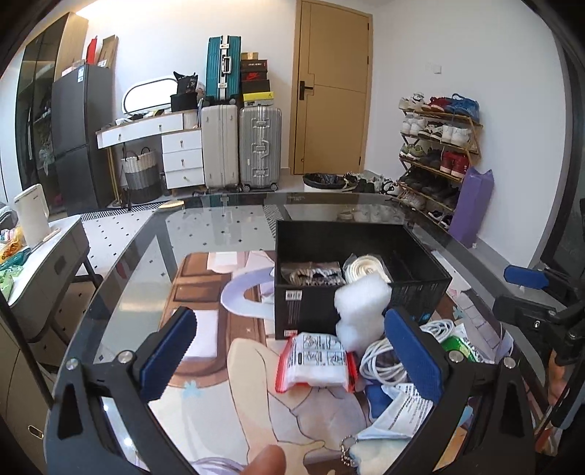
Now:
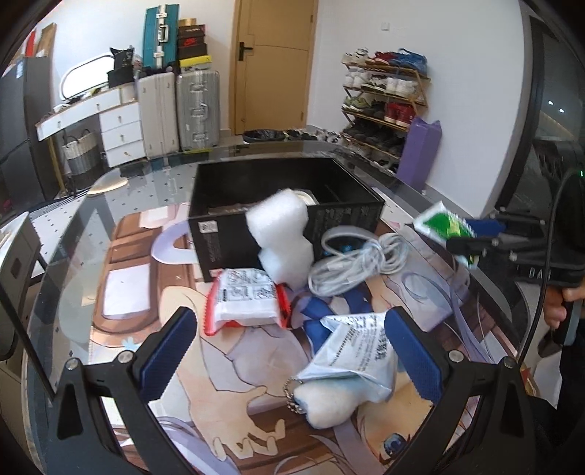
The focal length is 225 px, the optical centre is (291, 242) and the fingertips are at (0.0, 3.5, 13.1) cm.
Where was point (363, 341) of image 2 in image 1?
[417, 408]
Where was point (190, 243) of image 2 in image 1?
[261, 297]
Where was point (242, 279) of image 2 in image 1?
[317, 344]
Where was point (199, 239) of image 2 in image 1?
[281, 305]
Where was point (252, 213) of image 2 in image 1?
[341, 292]
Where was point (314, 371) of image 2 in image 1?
[373, 433]
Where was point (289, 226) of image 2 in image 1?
[373, 307]
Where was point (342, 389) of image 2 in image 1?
[393, 448]
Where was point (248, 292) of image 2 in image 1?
[321, 358]
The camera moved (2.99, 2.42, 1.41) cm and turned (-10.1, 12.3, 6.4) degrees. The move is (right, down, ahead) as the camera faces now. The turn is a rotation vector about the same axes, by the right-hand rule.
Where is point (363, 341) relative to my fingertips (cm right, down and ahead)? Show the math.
In image 1: (417, 408)
Lens distortion: too large to triangulate
Estimated depth ≈ 14.4 cm
Right of the camera ≈ 5.1 cm
Down from the camera ≈ 7.0 cm
From the fingertips = (right, down, depth) - fingertips = (5.1, 7.0, 14.4) - (0.0, 3.5, 13.1) = (5.1, 3.5, 1.3) cm
Between the fingers? no
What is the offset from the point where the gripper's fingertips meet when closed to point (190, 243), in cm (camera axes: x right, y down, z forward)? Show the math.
In image 1: (261, 297)
Lens distortion: too large to triangulate
Estimated depth ≈ 24.0 cm
Right of the camera ≈ -11.6 cm
Down from the camera ≈ 0.1 cm
From the fingertips = (right, down, depth) - fingertips = (-11.6, 0.1, 24.0) - (0.0, 3.5, 13.1) = (-11.6, -3.4, 10.9) cm
Between the fingers? no
